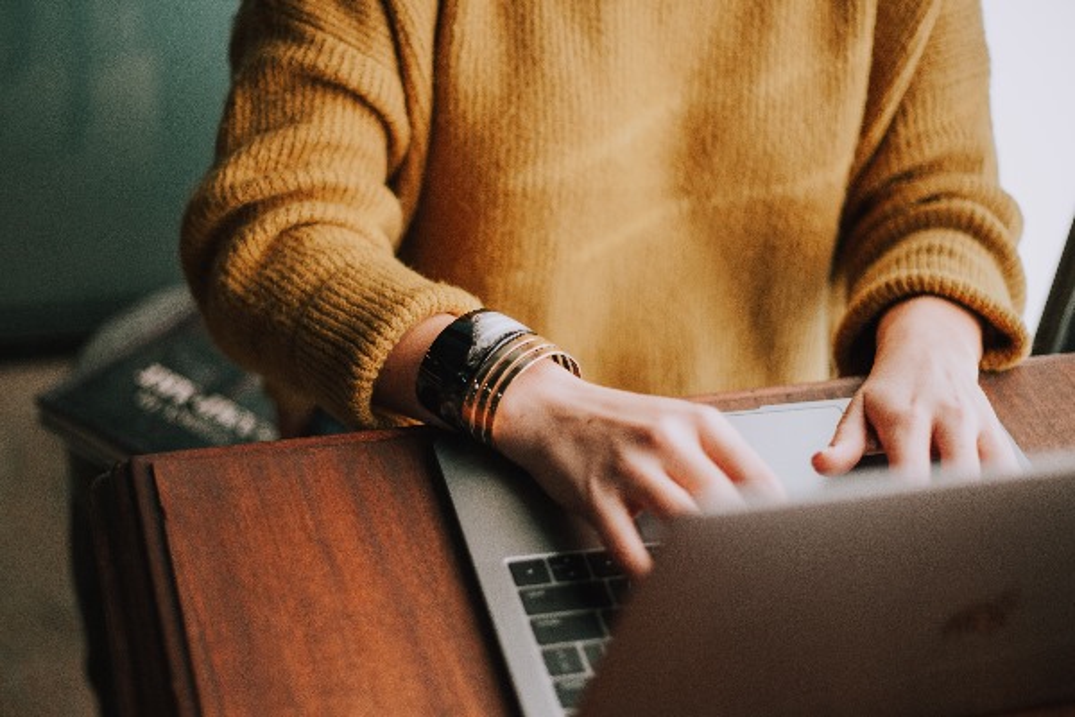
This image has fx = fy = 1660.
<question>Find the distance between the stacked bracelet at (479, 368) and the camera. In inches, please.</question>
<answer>The depth is 32.7 in.</answer>
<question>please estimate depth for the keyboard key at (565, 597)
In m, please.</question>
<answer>I'd estimate 0.746 m.</answer>
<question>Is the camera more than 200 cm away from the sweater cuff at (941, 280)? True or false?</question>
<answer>false</answer>
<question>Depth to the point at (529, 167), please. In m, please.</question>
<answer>Approximately 1.003 m.</answer>
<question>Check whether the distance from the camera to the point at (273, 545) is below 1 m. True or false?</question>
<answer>true</answer>
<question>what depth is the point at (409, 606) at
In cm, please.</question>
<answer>It's roughly 73.7 cm from the lens.</answer>
